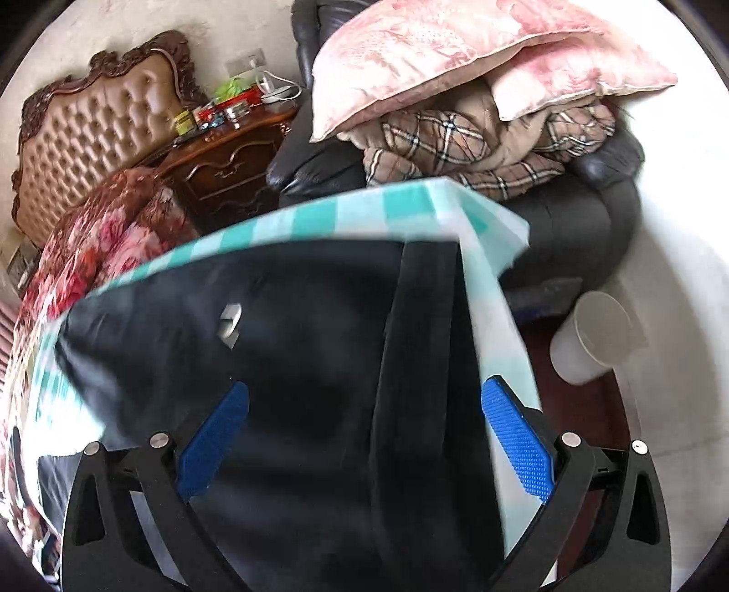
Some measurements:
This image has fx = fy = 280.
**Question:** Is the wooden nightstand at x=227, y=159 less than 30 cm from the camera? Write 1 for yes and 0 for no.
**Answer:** 0

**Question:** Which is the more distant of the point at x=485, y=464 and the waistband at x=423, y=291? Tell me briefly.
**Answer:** Looks like the waistband at x=423, y=291.

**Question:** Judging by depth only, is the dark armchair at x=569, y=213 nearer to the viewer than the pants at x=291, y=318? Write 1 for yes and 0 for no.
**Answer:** 0

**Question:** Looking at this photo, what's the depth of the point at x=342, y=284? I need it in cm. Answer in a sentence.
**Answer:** It's 24 cm away.

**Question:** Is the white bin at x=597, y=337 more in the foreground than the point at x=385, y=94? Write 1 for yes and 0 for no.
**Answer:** 0

